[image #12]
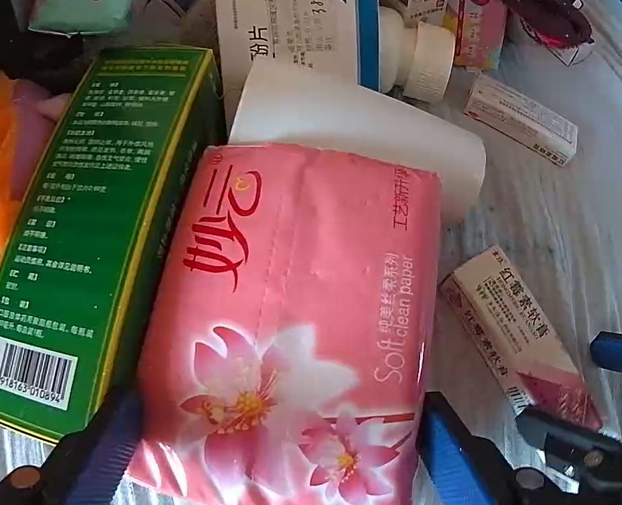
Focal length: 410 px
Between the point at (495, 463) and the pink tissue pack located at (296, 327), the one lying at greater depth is the pink tissue pack located at (296, 327).
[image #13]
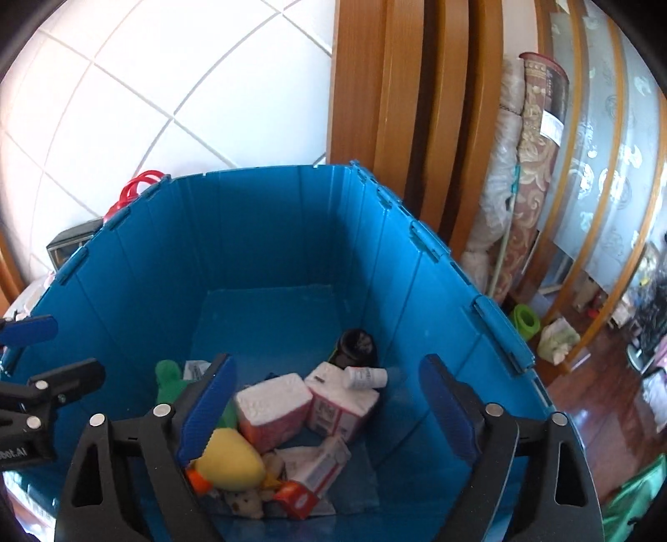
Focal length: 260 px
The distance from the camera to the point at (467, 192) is 26.1 in.
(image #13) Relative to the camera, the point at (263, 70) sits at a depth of 18.7 in.
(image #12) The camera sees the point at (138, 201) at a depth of 4.5 in.
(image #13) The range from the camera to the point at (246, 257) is 21.1 in.
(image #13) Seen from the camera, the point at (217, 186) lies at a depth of 17.5 in.
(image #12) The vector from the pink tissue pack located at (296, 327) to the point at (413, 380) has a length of 1.4 in.
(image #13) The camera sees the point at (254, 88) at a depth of 19.7 in.
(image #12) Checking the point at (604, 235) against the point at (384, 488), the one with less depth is the point at (384, 488).
